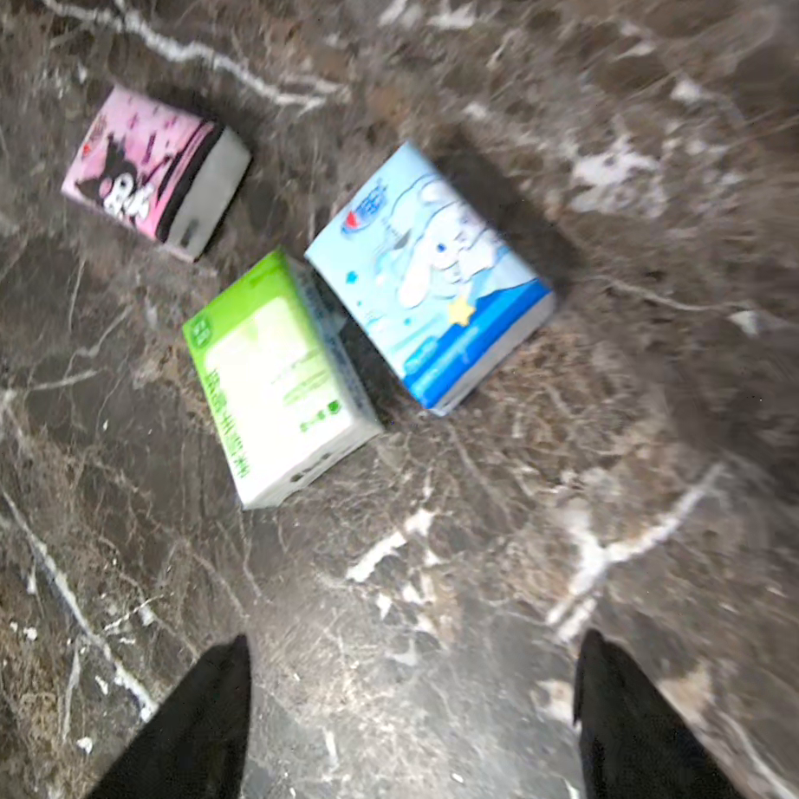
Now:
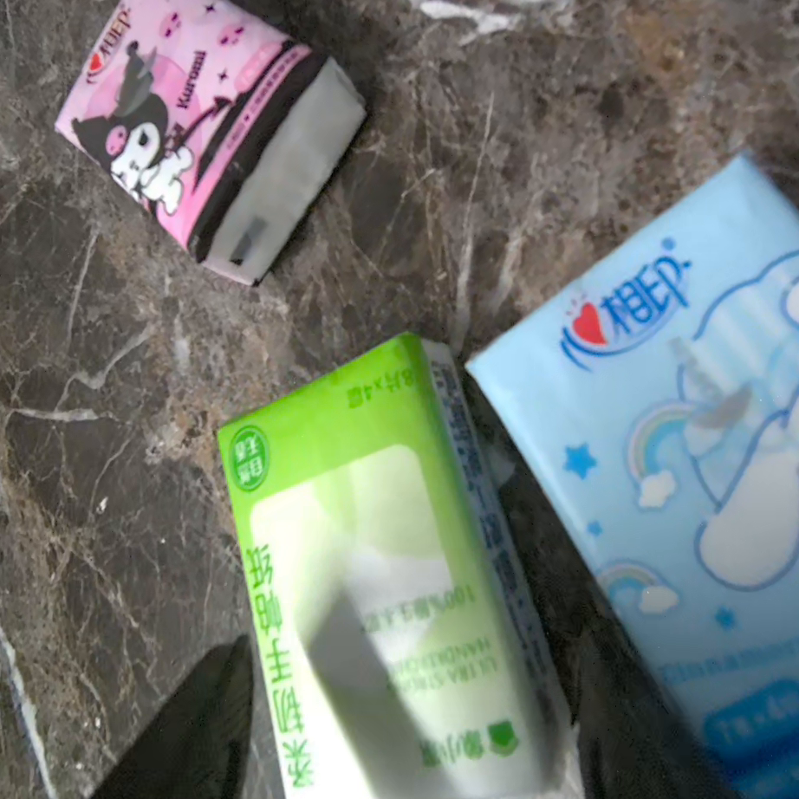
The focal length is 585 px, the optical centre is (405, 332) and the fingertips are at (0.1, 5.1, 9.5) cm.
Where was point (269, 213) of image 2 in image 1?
[201, 216]
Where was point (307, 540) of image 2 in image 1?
[235, 355]
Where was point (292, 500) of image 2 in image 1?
[226, 341]
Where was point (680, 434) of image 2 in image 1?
[387, 255]
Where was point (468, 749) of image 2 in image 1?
[319, 418]
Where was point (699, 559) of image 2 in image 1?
[397, 302]
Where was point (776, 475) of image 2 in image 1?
[420, 261]
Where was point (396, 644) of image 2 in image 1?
[282, 386]
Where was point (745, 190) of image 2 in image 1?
[407, 153]
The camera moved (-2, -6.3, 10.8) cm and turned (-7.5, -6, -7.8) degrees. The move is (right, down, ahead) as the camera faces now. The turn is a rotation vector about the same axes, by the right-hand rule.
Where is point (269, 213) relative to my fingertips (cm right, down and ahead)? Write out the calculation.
Match in image 1: (201, 216)
Lens distortion: small
Without the rotation = (201, 216) rotated by (7.5, 6, 7.8) degrees = (284, 116)
Disparity in y = 116 - 213 = -97 px
Pixels from centre = 116 - 332 = -216 px
Depth = (focal length * move down - pixels from centre * move ahead) / disparity = (585 * (-6.3) - (-216) * 10.8) / (-97) = (-3685.5 - (-2332.8)) / (-97) = -1352.7 / (-97) = 13.9 cm
Right of the camera ~ -3.3 cm
Down from the camera ~ -2.7 cm
Offset = (right, down, depth) - fingertips = (-3.3, -2.7, 13.9) - (0.1, 5.1, 9.5) = (-3.4, -7.8, 4.4) cm
If I closed now, would that point be between the fingertips? no
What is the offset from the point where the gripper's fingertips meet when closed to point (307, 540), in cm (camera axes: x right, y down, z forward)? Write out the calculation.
Match in image 1: (235, 355)
Lens distortion: small
Without the rotation = (235, 355) rotated by (7.5, 6, 7.8) degrees = (302, 260)
Disparity in y = 260 - 540 = -280 px
Pixels from centre = 260 - 332 = -72 px
Depth = (focal length * move down - pixels from centre * move ahead) / disparity = (585 * (-6.3) - (-72) * 10.8) / (-280) = (-3685.5 - (-777.6)) / (-280) = -2907.9 / (-280) = 10.4 cm
Right of the camera ~ -1.8 cm
Down from the camera ~ 3.4 cm
Offset = (right, down, depth) - fingertips = (-1.8, 3.4, 10.4) - (0.1, 5.1, 9.5) = (-1.9, -1.7, 0.9) cm
If I closed now, would that point be between the fingertips? maybe
